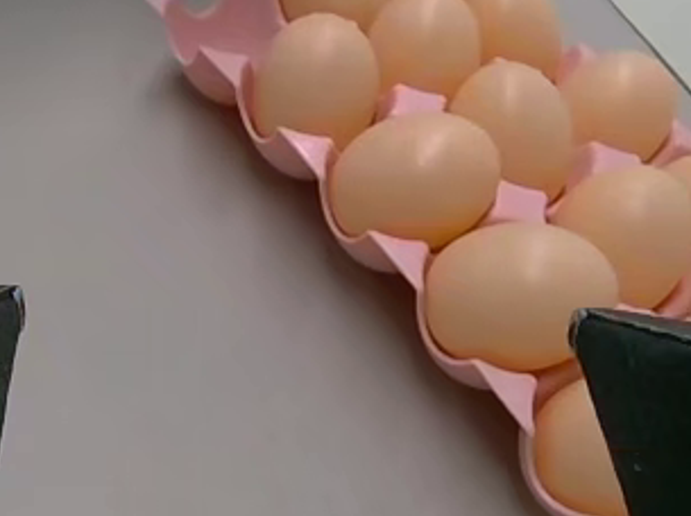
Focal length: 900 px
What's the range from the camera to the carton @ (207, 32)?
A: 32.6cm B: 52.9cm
A

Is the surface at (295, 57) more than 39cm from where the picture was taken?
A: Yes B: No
B

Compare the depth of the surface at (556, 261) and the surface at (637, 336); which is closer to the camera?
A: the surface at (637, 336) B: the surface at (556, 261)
A

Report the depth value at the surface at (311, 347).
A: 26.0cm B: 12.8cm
A

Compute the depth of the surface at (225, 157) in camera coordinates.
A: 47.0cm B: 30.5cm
B

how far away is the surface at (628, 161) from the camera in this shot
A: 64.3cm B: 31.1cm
B

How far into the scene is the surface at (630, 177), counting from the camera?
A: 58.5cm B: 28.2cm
B

